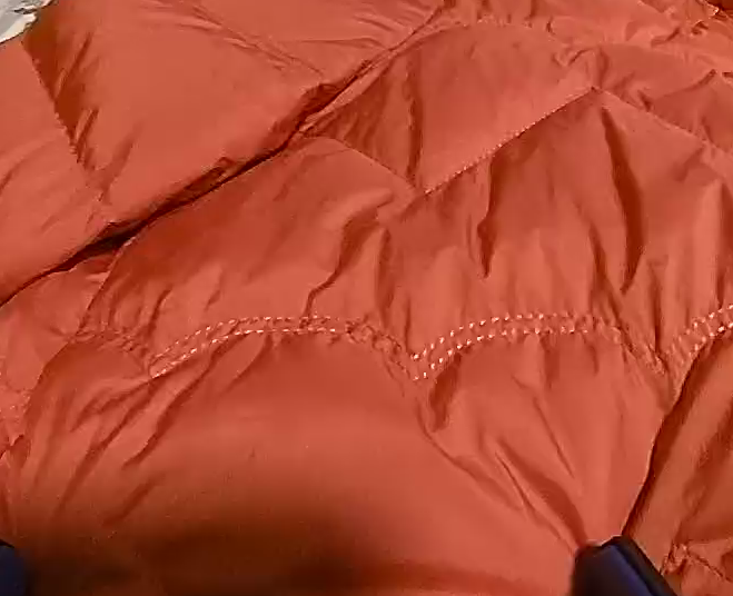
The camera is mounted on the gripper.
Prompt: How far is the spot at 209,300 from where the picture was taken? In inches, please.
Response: That's 5.3 inches.

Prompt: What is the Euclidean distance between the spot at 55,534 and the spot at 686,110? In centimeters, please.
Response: The distance is about 18.5 centimeters.

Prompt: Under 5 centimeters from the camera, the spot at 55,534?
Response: no

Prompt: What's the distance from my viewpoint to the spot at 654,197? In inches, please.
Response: I'd estimate 5.5 inches.

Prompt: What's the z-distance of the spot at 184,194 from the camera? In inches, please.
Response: 6.6 inches or so.

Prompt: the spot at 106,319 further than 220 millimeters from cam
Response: no

